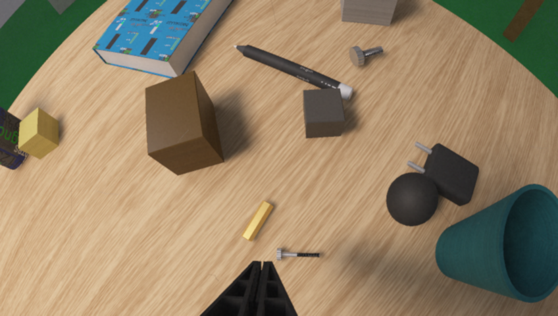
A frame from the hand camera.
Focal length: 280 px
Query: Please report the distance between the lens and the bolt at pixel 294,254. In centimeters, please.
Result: About 19.2 centimeters from the camera.
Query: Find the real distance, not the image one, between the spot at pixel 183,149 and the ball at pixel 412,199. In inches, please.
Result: 6.3 inches
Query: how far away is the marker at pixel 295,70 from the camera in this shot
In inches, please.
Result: 9.4 inches or so.
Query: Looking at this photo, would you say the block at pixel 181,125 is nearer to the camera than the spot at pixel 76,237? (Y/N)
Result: Y
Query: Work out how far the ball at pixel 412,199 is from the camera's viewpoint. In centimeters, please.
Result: It's about 16.7 centimeters away.
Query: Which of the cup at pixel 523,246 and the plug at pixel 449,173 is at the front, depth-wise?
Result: Pretty sure it's the cup.
